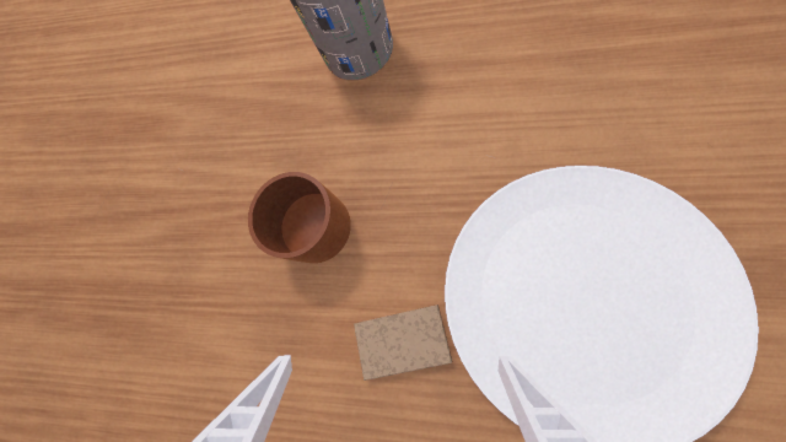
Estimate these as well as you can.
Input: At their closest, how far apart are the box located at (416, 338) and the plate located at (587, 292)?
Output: 8 mm.
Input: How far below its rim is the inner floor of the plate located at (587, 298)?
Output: 11 mm.
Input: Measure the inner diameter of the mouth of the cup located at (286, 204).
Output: 62 mm.
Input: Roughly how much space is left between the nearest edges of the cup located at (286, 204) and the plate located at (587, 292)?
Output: 93 mm.
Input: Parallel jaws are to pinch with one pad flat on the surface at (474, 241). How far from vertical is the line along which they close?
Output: 21°.
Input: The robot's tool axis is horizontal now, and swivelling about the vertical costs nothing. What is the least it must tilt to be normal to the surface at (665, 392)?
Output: 73°.
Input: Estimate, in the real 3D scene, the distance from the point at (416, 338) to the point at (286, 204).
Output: 165 mm.
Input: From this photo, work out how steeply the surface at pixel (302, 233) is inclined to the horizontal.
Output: 0°.
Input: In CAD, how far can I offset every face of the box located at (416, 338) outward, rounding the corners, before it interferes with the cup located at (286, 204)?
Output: 61 mm.
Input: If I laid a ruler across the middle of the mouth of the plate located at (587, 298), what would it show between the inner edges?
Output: 203 mm.
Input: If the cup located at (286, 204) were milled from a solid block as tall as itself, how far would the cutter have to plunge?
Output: 45 mm.
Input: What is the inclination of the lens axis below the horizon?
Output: 73°.
